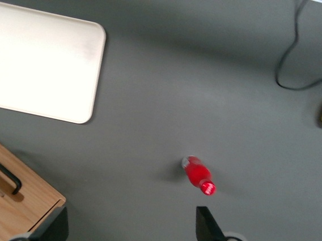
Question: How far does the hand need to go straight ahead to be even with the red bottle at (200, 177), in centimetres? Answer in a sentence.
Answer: Counting only the direction the gripper points, the red bottle at (200, 177) is ahead of the jaw tips by 31.1 centimetres.

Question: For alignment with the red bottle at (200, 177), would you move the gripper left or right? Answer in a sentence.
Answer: To reach the red bottle at (200, 177), the hand has to go right.

